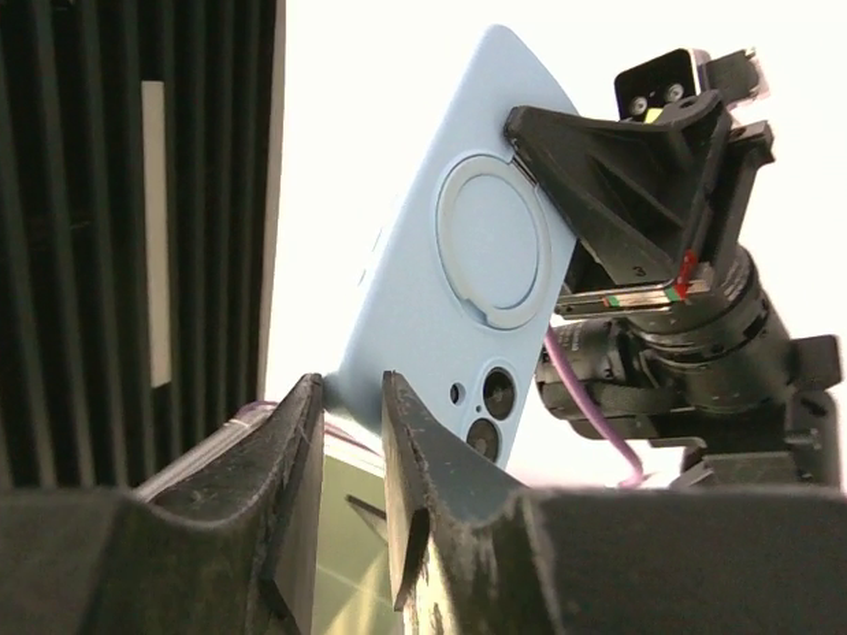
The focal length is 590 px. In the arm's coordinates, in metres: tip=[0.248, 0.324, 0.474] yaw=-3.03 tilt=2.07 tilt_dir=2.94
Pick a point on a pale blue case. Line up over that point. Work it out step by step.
Pale blue case: pixel (461, 278)
Spot straight below the gripper: (363, 389)
Gap right in the image ≈ 0.048 m
Gap up in the image ≈ -0.007 m, ignoring height (the point only appears above the landing spot because of the viewpoint)
Image right, in the arm's axes = (cos(yaw), sin(yaw)) = (cos(-3.03), sin(-3.03)) = (-0.994, -0.111)
Image up, in the arm's axes = (-sin(yaw), cos(yaw)) = (0.111, -0.994)
Move = gap right × image right + gap up × image up = 0.048 × (-0.994, -0.111) + (-0.007) × (0.111, -0.994) = (-0.048, 0.002) m
Target = tip + move = (0.248, 0.324) + (-0.048, 0.002) = (0.200, 0.326) m
Distance to move = √((-0.048)² + 0.002²) = 0.048 m
Lined up before the move (within 0.02 m)? 0.048 ≥ 0.02, so no
